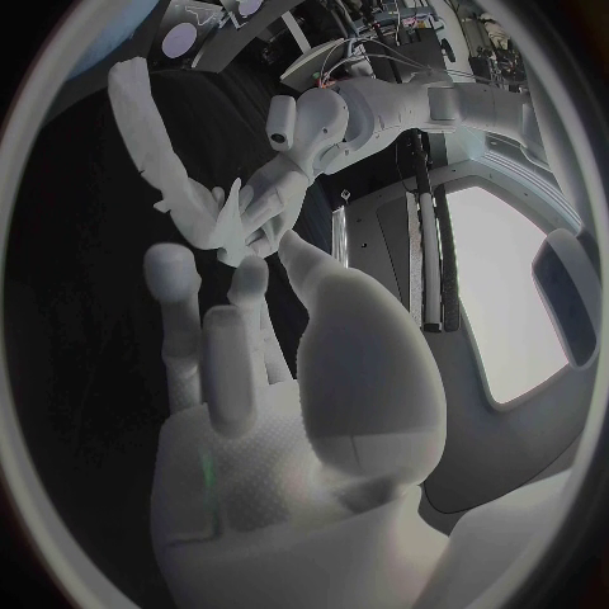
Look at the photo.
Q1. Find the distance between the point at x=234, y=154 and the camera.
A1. 32.2 in, roughly.

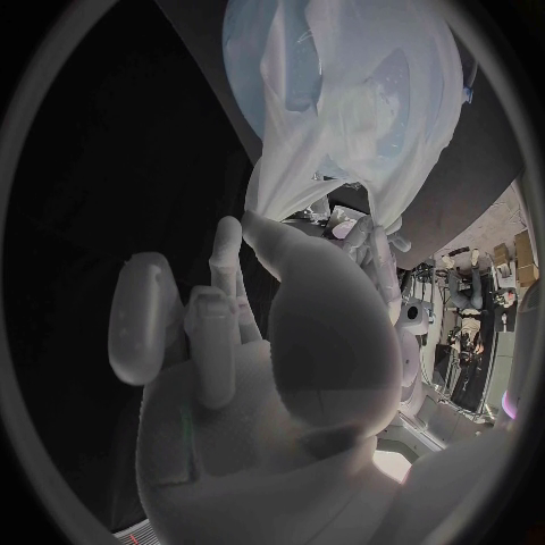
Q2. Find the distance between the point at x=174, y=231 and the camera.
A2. 18.4 in, roughly.

